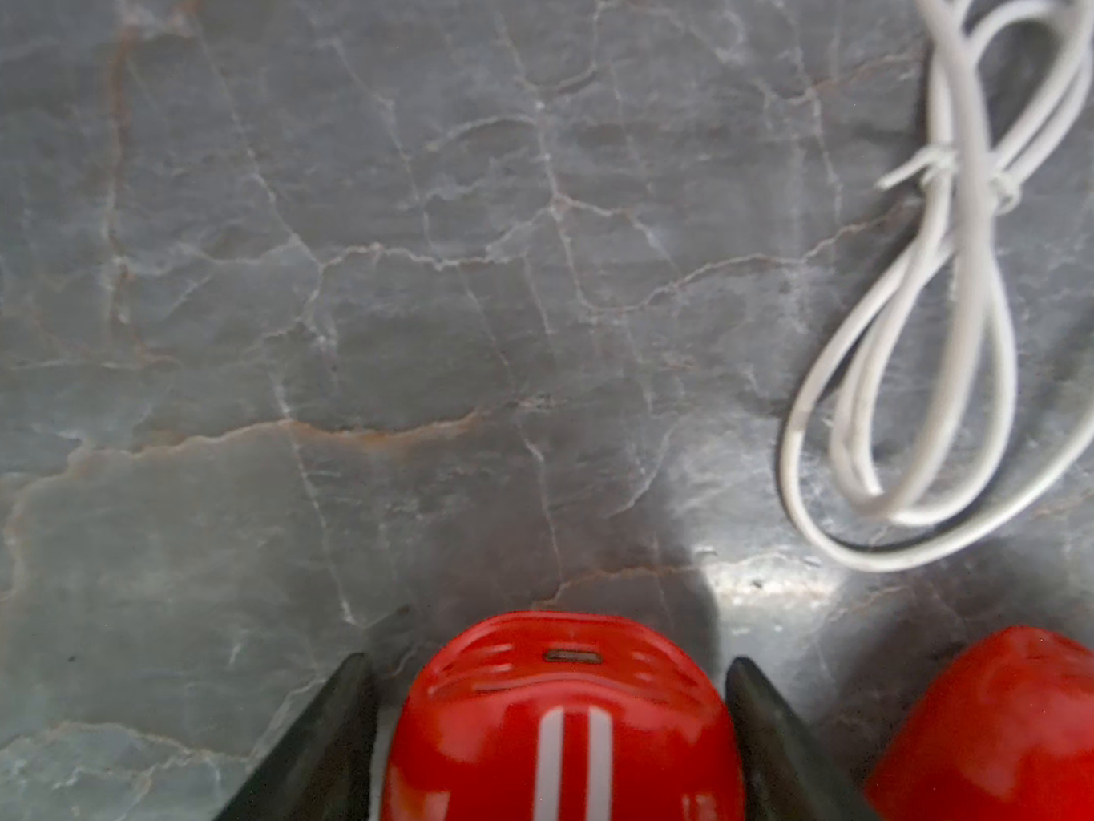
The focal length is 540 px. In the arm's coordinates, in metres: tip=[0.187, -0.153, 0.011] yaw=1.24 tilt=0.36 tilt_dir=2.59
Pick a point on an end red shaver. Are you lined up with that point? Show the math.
End red shaver: at (563, 759)
Where the gripper would land: (555, 688)
Offset right in the picture ≈ -0.002 m
Offset up in the picture ≈ 0.008 m (as if seen from straight overhead; perspective puts the point's pixel below the landing spot)
Picture right, in the arm's axes = (cos(yaw), sin(yaw)) = (cos(1.24), sin(1.24)) = (0.325, 0.946)
Picture up, in the arm's axes = (-sin(yaw), cos(yaw)) = (-0.946, 0.325)
Move = offset right × picture right + offset up × picture up = -0.002 × (0.325, 0.946) + 0.008 × (-0.946, 0.325) = (-0.008, 0.001) m
New position = tip + move = (0.187, -0.153) + (-0.008, 0.001) = (0.179, -0.152) m
Length of the move = √((-0.008)² + 0.001²) = 0.008 m
Lined up (within 0.02 m)? 0.008 < 0.02, so yes
